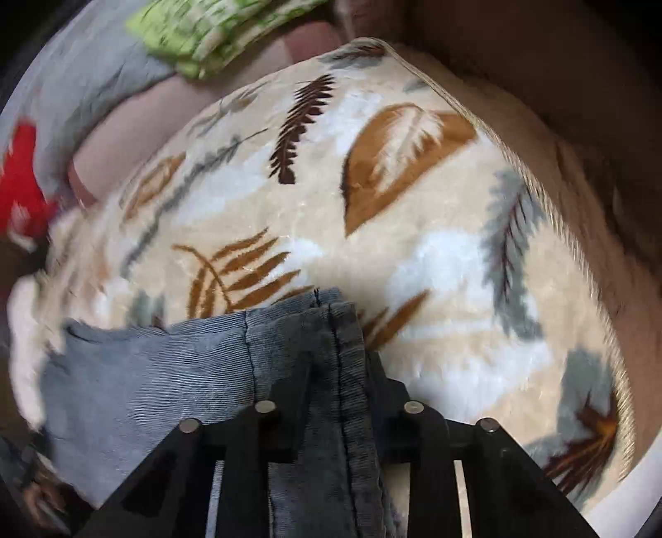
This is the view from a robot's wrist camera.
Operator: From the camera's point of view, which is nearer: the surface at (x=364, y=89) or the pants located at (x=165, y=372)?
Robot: The pants located at (x=165, y=372).
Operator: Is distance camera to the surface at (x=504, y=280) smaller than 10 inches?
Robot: yes
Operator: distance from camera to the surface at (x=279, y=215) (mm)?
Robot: 195 millimetres.
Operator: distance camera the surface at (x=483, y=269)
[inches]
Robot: Somewhere near 5.4 inches.
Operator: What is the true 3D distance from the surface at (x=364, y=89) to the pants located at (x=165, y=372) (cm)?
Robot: It comes to 35.9 centimetres.
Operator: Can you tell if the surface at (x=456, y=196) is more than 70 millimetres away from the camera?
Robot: yes
